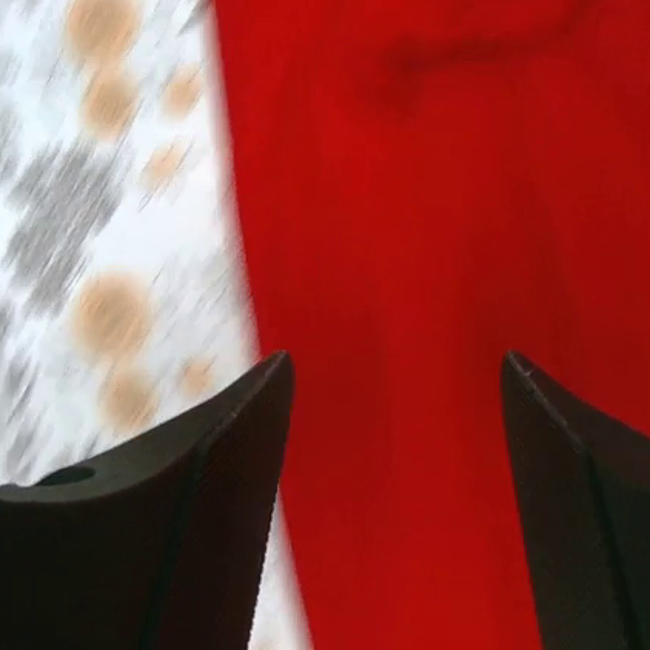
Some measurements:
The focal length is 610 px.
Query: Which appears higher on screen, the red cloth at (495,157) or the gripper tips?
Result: the red cloth at (495,157)
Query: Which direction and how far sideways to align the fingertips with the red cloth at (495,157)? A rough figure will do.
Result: 4 cm right
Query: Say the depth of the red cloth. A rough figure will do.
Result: 26 cm
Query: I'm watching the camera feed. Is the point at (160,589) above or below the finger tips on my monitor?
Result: below
